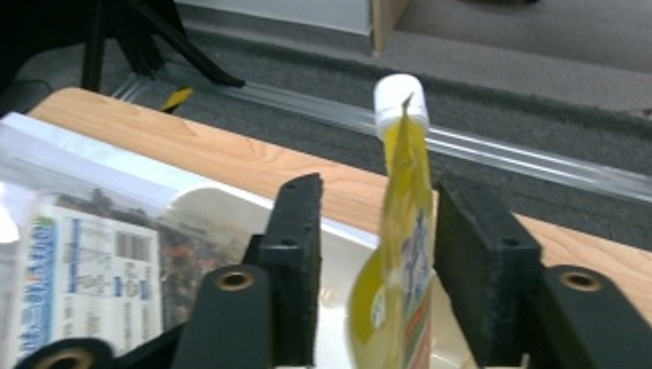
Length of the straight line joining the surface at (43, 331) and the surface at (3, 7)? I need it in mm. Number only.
1535

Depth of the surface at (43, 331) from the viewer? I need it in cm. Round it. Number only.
16

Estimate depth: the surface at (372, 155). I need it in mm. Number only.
1214

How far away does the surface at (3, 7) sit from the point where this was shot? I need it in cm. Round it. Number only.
130

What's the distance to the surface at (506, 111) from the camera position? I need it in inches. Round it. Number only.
48

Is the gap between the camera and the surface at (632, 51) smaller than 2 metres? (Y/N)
Y

